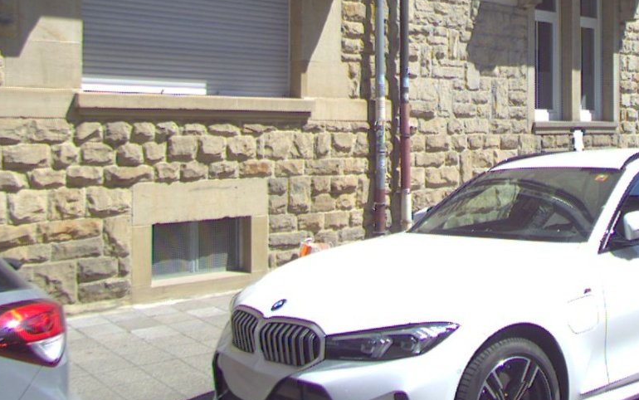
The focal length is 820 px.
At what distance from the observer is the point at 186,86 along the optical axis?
777 cm

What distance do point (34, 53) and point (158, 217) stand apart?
1.68 metres

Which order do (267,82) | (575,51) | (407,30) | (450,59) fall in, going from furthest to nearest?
(575,51), (450,59), (407,30), (267,82)

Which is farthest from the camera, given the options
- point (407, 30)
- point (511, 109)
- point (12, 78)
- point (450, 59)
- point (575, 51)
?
point (575, 51)

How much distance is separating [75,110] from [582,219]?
167 inches

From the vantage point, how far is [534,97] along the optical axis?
10.4m

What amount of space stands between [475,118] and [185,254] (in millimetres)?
3943

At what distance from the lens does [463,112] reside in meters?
9.64

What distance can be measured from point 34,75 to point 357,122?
10.7ft

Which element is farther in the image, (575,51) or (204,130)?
(575,51)

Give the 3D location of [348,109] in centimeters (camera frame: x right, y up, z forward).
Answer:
(30, 91, 859)

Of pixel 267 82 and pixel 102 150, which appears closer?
pixel 102 150

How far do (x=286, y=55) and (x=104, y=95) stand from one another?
2.09 meters

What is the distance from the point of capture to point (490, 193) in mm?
5020

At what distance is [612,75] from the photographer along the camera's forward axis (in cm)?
1156

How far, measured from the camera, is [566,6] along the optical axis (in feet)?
35.8

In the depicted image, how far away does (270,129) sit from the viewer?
805 centimetres

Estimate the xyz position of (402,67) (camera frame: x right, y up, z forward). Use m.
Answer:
(0.92, 1.41, 9.02)

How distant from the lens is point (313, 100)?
820cm

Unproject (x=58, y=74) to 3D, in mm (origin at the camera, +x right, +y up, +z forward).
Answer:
(-2098, 990, 6875)

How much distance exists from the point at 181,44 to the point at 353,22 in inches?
74.0

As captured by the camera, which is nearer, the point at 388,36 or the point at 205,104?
the point at 205,104

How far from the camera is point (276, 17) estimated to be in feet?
27.3
